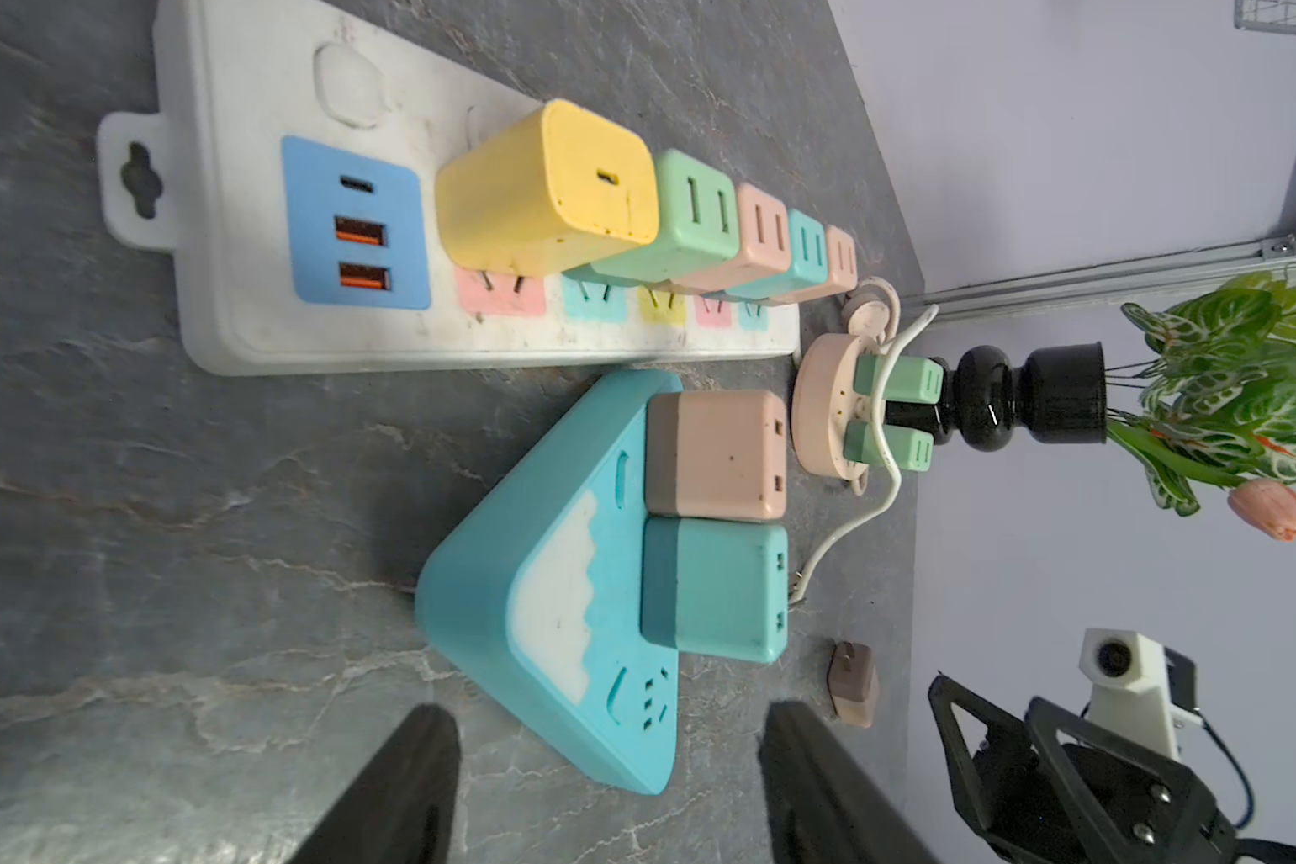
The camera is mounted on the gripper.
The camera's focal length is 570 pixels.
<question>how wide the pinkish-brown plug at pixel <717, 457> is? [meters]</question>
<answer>0.046</answer>
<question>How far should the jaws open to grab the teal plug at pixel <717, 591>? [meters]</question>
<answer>0.046</answer>
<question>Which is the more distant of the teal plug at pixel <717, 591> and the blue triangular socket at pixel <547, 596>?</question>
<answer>teal plug</answer>
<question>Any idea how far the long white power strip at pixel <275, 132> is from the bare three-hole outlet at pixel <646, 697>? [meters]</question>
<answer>0.186</answer>
